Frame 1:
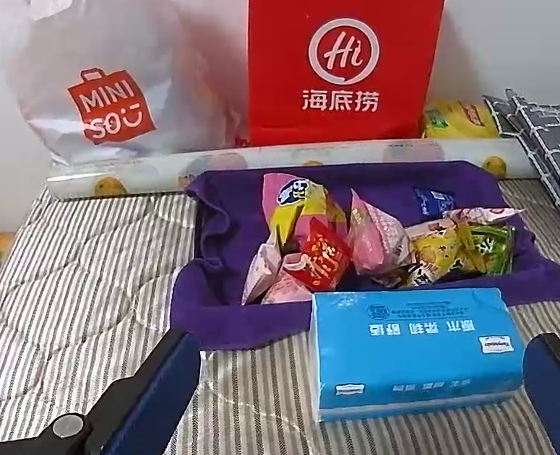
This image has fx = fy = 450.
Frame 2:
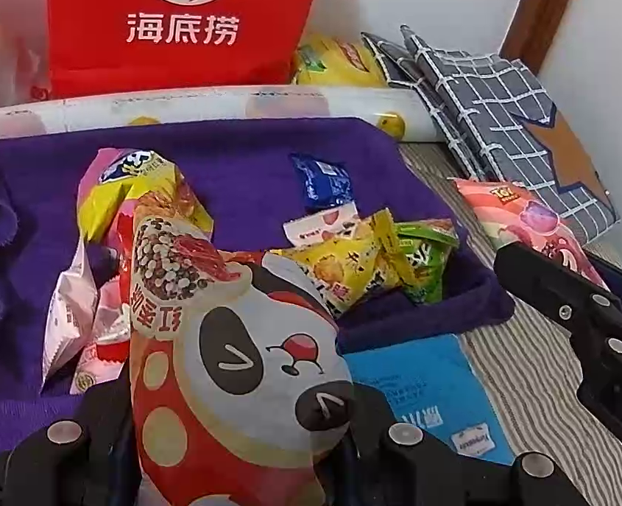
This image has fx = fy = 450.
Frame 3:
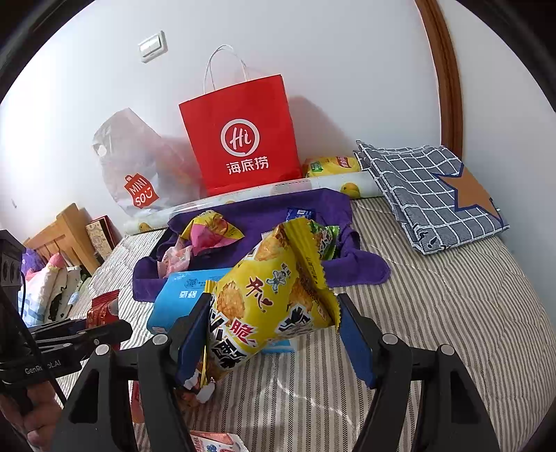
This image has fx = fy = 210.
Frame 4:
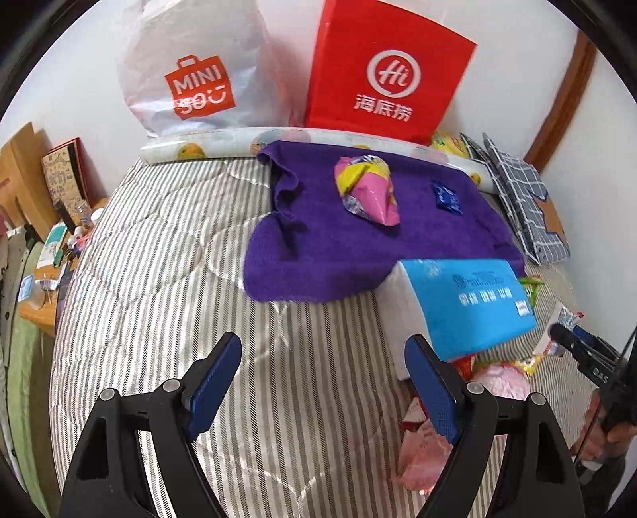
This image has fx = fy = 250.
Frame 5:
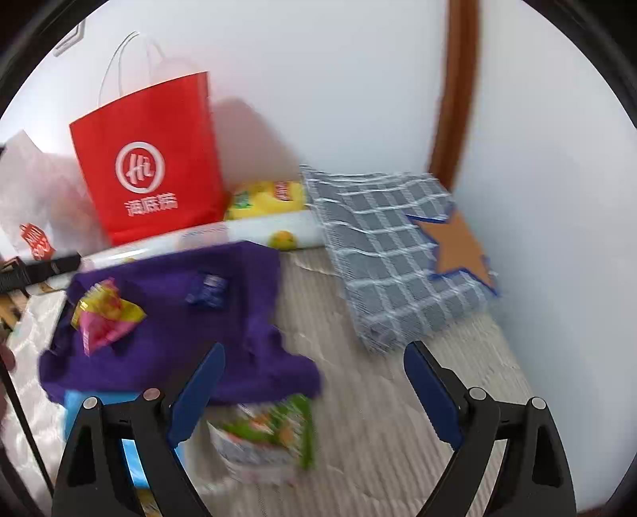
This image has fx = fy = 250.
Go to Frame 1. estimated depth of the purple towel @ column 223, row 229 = 45.4 cm
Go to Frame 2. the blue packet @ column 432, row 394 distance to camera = 20.4 cm
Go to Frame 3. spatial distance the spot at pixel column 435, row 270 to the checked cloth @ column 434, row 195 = 17.3 cm
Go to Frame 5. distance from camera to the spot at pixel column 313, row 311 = 30.1 cm
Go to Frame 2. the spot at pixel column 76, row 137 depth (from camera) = 29.0 cm
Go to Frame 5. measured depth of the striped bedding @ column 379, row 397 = 22.3 cm
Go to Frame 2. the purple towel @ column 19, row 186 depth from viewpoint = 27.3 cm
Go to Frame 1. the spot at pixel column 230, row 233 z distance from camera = 47.3 cm
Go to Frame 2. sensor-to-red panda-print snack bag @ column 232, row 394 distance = 7.4 cm
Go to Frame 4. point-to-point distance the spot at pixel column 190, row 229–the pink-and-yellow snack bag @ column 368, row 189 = 19.3 cm
